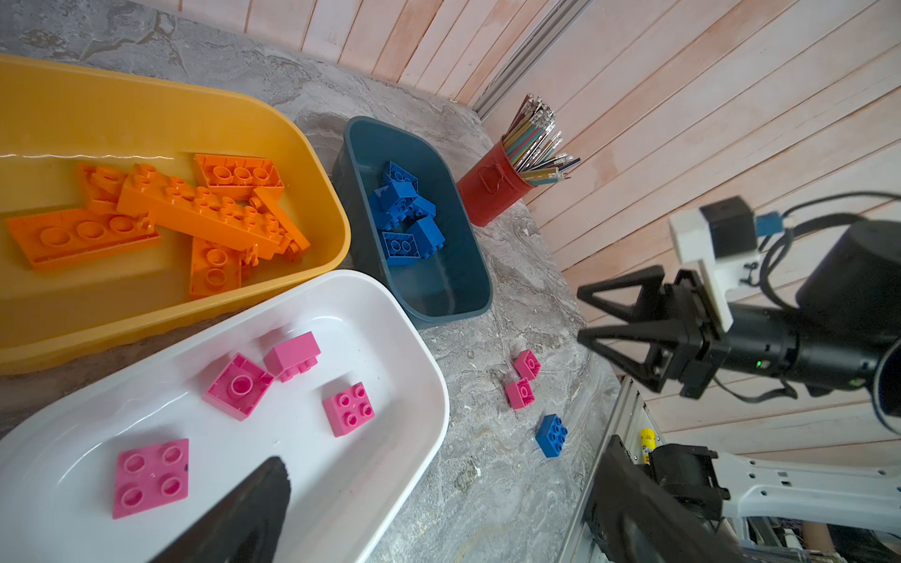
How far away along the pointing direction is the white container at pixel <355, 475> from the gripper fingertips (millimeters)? 113 millimeters
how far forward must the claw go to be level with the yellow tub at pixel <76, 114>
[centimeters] 18.0 centimeters
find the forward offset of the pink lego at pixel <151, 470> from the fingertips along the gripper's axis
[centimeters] 5.9 centimeters
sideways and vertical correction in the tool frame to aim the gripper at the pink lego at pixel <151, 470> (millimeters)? 166 millimeters left; 82 millimeters down
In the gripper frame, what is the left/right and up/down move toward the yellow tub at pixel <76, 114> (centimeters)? 24.2 centimeters left; 9.2 centimeters up
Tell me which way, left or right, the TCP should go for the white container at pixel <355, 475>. Left
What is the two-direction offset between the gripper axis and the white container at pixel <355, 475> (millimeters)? 71 millimeters left; 165 millimeters down
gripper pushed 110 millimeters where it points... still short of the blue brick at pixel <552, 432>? Yes
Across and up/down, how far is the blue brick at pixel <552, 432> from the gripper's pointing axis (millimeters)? 159 millimeters right; 279 millimeters down
